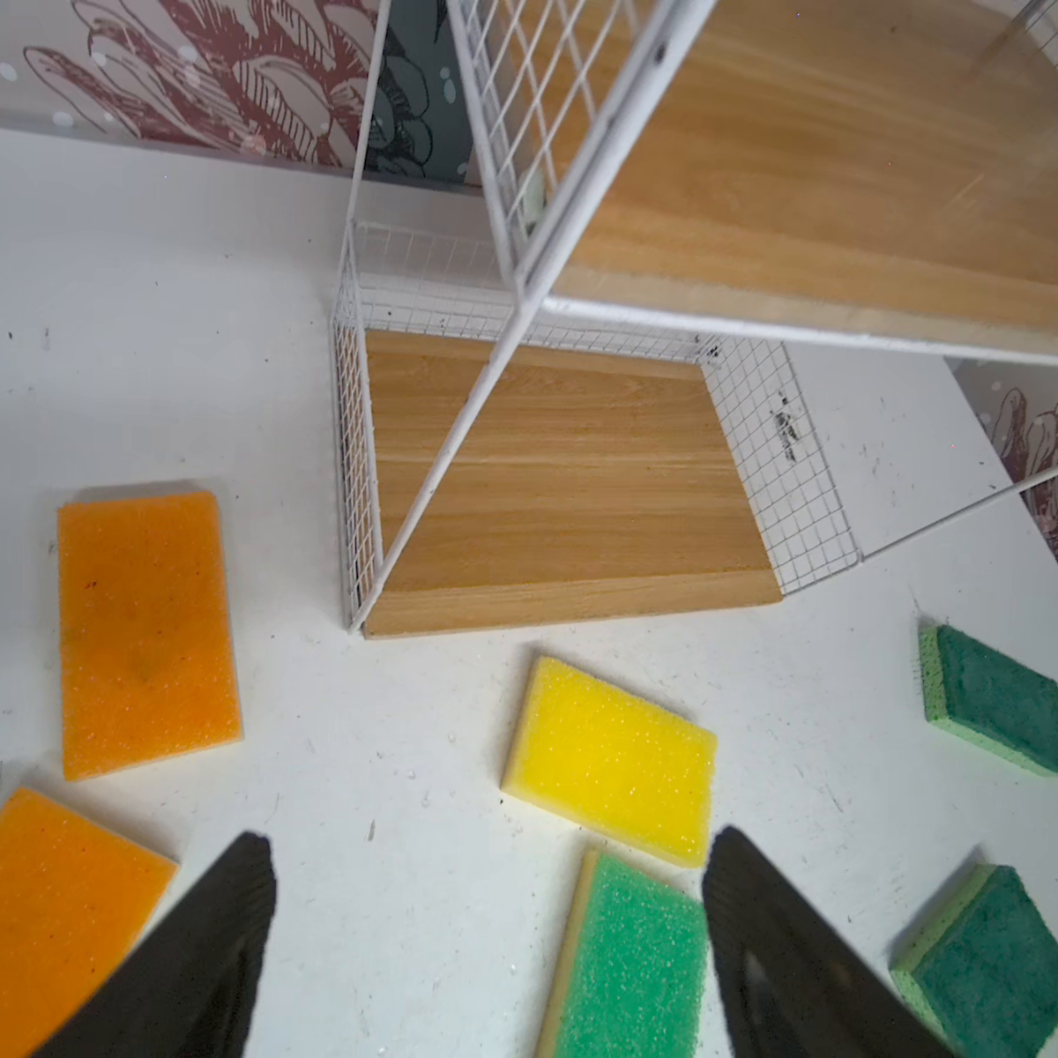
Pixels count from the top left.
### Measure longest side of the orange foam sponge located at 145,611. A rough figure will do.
Around 11 centimeters

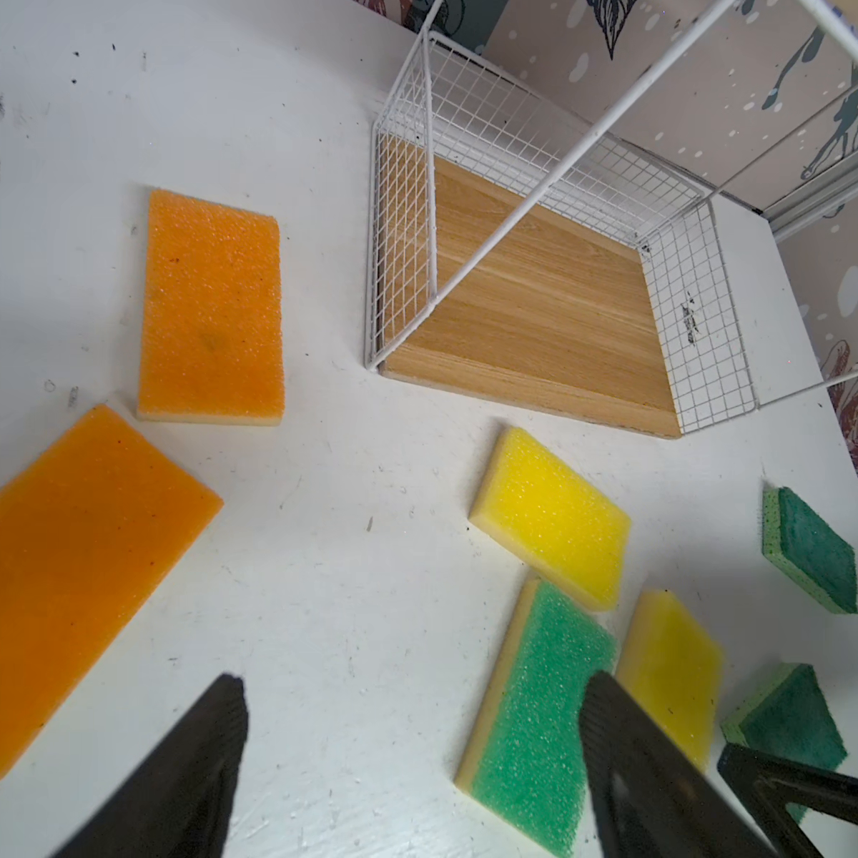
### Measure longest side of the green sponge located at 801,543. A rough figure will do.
Around 12 centimeters

